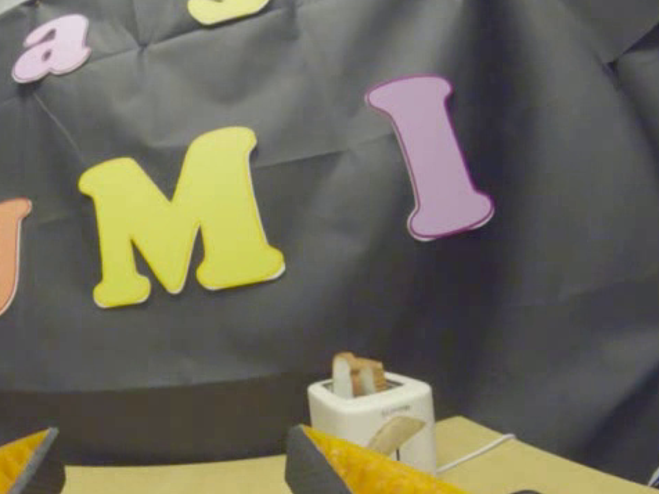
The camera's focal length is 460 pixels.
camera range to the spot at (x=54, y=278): 74.9 centimeters
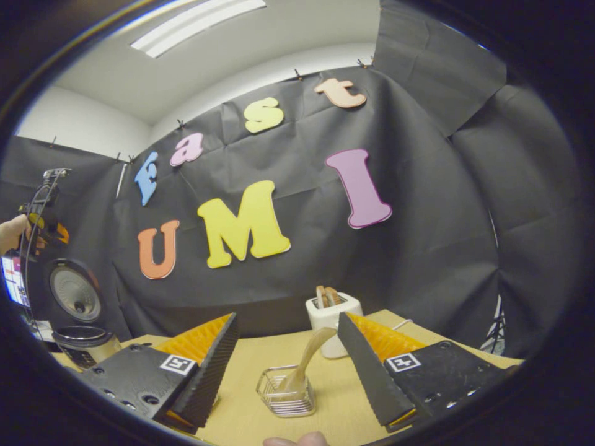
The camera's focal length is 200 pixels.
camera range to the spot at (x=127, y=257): 84.1 centimeters
